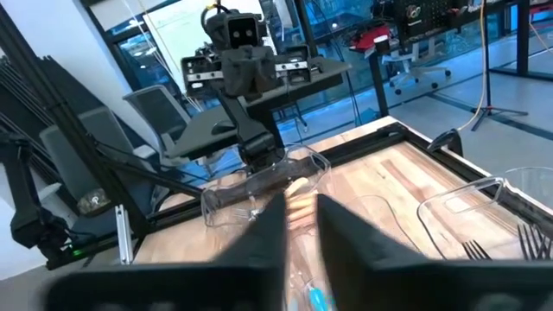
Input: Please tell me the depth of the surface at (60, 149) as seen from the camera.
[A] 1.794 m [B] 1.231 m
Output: A
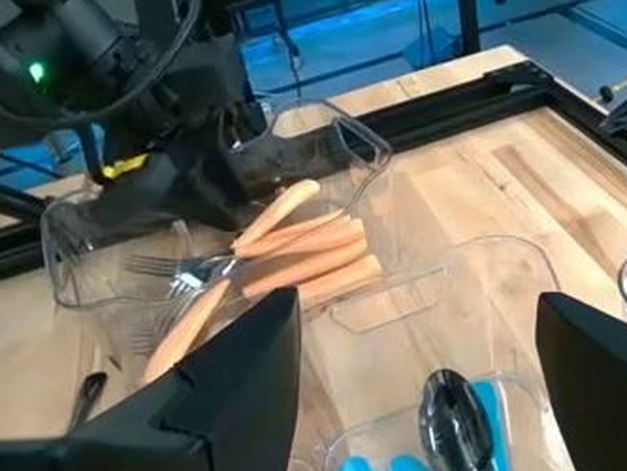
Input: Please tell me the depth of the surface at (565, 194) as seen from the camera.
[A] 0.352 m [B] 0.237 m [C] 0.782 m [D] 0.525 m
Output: D
